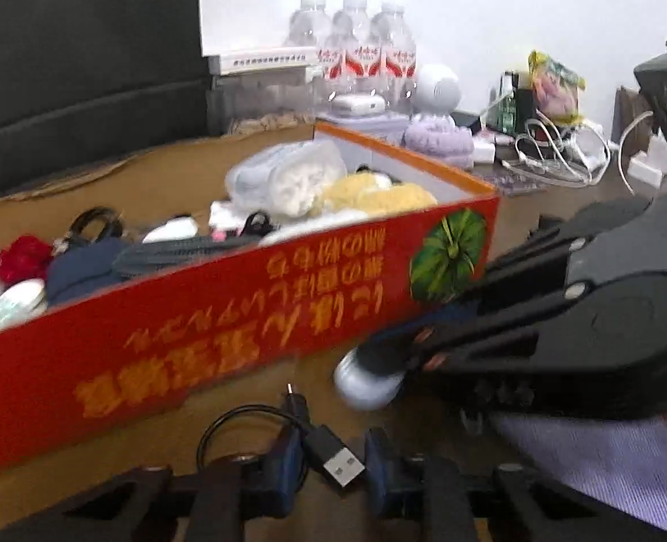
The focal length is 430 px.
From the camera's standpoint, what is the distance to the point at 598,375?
7.8 centimetres

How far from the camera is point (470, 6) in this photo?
0.60 meters

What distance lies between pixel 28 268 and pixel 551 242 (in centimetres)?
33.2

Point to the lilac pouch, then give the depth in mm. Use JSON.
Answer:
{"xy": [600, 463], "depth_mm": 145}

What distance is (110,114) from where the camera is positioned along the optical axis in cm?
35.4

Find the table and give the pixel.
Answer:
(44, 499)

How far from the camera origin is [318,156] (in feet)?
1.01

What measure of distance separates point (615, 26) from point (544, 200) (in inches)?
32.64

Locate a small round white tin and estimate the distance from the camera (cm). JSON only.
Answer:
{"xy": [366, 383], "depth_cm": 18.3}

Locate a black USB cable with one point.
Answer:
(332, 455)

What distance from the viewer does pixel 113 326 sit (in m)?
0.14

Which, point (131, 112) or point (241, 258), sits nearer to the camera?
point (241, 258)

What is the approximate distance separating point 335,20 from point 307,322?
1.592 feet

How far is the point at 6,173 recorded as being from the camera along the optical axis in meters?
0.32

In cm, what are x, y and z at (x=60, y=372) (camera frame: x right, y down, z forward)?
(-10.8, 3.6, 13.9)

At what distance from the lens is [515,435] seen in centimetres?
16.4

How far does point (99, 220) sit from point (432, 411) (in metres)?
0.31

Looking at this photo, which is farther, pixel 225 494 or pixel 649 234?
pixel 649 234

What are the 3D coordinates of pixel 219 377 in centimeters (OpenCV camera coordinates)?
(-5.3, 4.8, 18.6)

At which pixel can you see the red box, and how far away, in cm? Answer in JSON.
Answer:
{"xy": [195, 349], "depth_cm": 17.1}

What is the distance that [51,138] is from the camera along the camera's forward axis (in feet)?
1.09

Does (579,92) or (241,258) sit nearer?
(241,258)
